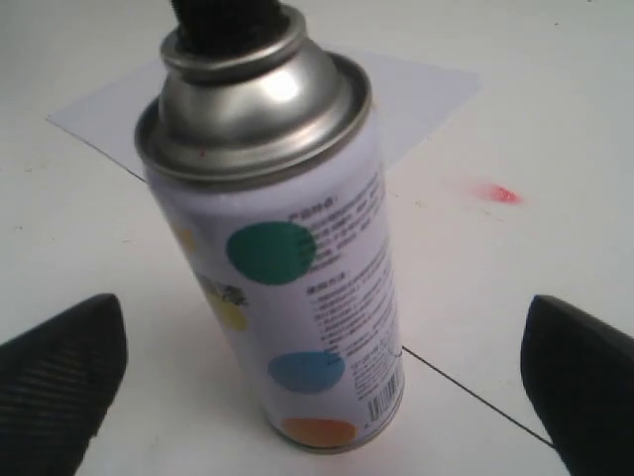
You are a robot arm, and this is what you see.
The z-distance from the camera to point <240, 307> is 12.8 cm.
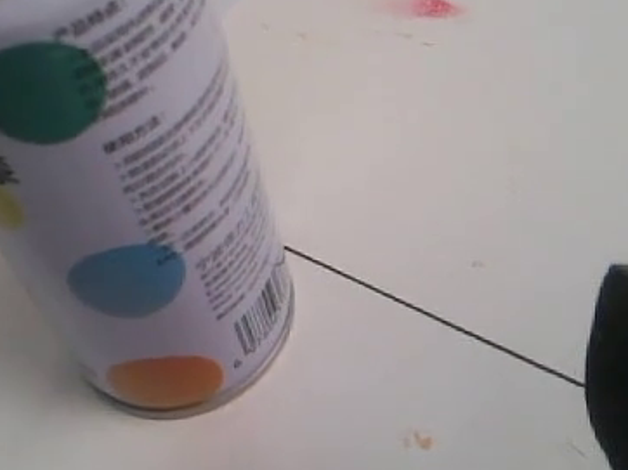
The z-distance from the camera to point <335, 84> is 28.1 cm.
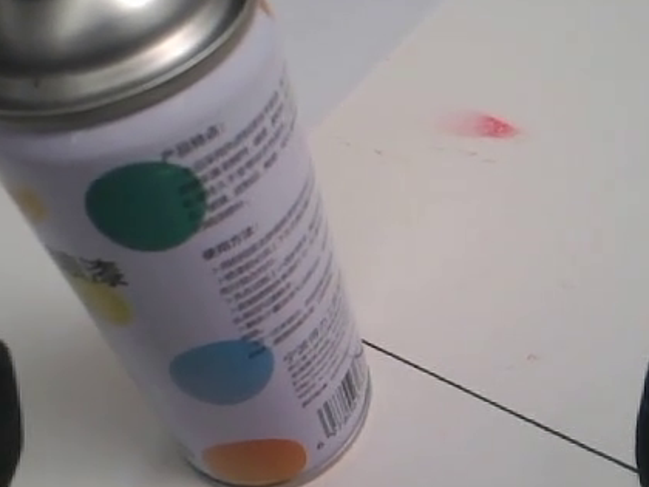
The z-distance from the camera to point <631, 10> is 33.9 cm.
